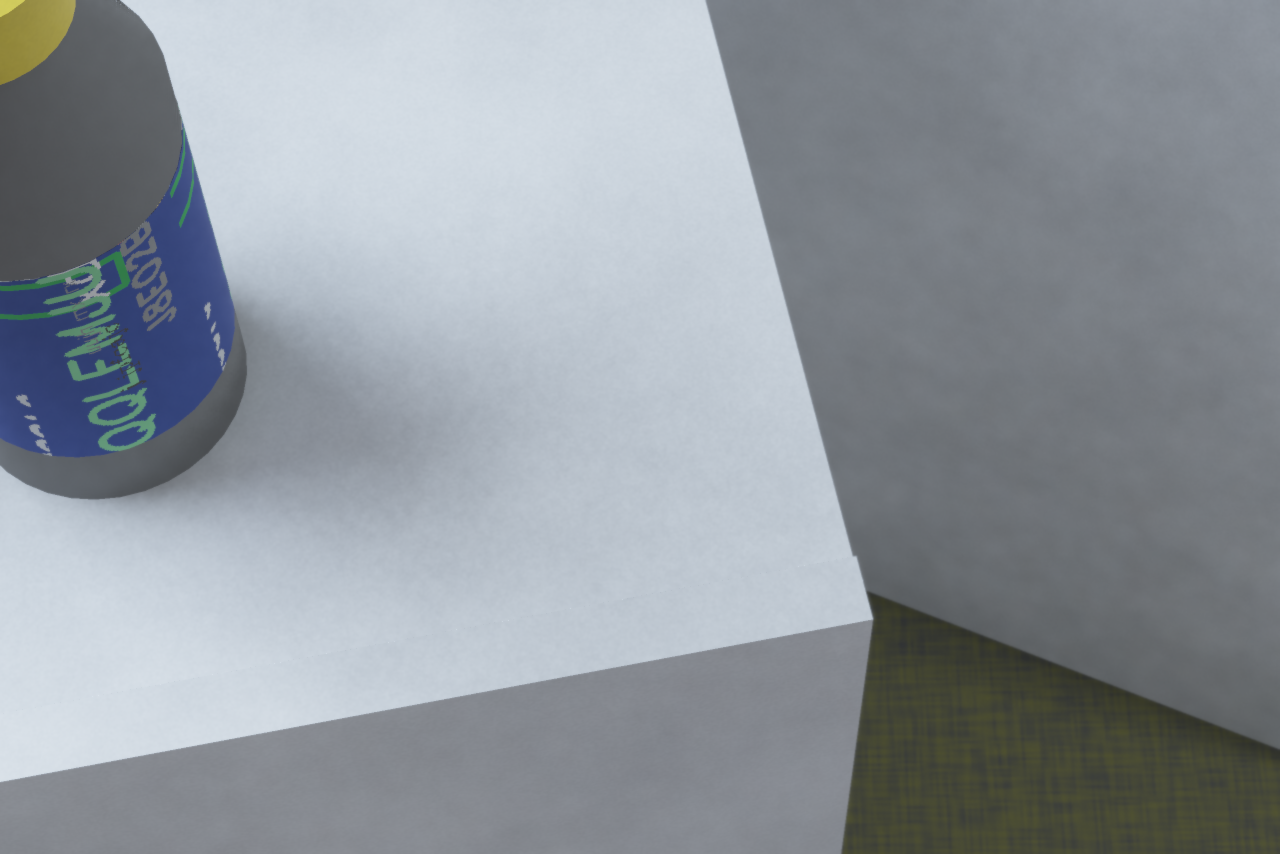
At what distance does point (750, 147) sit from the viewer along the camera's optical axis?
0.881 metres

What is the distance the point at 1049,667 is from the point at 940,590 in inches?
2.29

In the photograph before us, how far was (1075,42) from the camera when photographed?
76.7 cm

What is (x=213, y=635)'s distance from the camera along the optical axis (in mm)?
441

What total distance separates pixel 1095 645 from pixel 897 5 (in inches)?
14.52

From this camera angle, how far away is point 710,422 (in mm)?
460

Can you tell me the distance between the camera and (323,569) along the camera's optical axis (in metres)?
0.447

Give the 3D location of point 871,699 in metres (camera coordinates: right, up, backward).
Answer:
(0.095, -0.112, -1.093)

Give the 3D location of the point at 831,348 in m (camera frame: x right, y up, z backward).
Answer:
(0.070, 0.029, -0.965)

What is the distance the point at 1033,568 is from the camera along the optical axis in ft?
3.405

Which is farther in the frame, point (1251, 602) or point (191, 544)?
point (1251, 602)

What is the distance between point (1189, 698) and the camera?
1073 mm

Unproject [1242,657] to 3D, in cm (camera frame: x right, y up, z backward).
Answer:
(23.3, -8.9, -102.6)

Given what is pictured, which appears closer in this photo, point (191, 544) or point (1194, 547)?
point (191, 544)

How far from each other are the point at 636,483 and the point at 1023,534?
0.585 meters

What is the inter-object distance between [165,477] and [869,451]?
0.587m

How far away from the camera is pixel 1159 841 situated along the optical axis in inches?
41.76

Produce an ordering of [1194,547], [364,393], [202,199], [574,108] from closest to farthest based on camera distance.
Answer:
[202,199]
[364,393]
[574,108]
[1194,547]

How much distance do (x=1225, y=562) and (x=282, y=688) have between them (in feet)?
1.978

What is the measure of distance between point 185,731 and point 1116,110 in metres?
0.437

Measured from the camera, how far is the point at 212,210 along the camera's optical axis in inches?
19.03

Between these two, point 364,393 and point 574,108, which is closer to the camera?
point 364,393

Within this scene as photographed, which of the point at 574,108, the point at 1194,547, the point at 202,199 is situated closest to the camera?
the point at 202,199
